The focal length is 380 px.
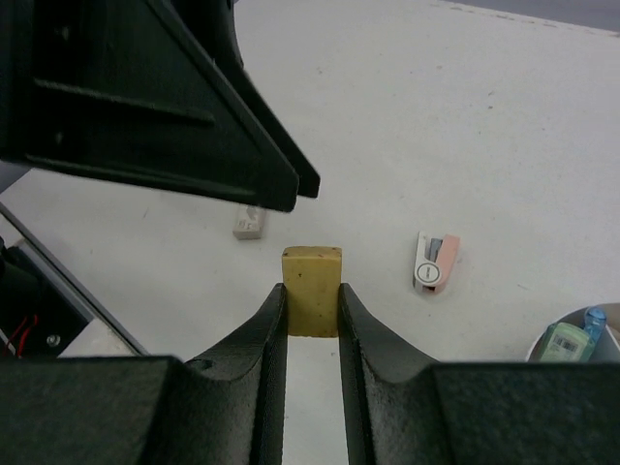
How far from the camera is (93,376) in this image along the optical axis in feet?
0.109

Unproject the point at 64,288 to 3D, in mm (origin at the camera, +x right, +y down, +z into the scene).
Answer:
(-314, 62, 467)

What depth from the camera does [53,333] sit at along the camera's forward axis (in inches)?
16.60

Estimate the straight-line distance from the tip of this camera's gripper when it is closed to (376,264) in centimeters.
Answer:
26.7

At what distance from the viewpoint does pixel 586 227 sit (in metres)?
0.385

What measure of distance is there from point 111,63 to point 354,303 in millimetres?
107

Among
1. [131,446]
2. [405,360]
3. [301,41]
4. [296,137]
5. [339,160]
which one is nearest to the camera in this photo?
[131,446]

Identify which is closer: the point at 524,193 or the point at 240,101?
the point at 240,101

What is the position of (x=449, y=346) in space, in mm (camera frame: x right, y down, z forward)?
(122, 100, 351)

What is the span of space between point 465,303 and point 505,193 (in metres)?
0.143

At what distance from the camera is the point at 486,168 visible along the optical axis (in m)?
0.446

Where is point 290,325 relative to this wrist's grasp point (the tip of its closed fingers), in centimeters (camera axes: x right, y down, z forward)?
(-0.9, 1.4, -0.7)

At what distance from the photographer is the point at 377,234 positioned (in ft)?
1.404

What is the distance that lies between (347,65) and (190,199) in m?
0.320

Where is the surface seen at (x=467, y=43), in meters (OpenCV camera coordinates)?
(0.226, -0.295, 0.570)

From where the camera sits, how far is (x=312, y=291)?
5.54 inches

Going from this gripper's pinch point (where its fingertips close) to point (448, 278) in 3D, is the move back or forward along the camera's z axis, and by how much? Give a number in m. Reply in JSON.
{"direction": "forward", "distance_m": 0.220}

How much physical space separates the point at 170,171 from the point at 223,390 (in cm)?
9.6

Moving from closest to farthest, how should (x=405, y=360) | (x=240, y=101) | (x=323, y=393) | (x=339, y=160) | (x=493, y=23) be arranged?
(x=405, y=360) < (x=240, y=101) < (x=323, y=393) < (x=339, y=160) < (x=493, y=23)

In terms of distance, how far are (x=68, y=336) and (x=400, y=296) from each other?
367mm

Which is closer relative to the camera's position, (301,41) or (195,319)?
(195,319)

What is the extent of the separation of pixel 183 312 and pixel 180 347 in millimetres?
40

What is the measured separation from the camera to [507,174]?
17.15 inches

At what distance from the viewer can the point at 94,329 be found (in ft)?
1.385

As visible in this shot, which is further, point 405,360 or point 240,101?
point 240,101

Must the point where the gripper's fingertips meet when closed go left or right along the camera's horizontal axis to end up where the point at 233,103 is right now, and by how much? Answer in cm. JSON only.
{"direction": "left", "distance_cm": 2.6}

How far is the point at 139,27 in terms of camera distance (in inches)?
4.55
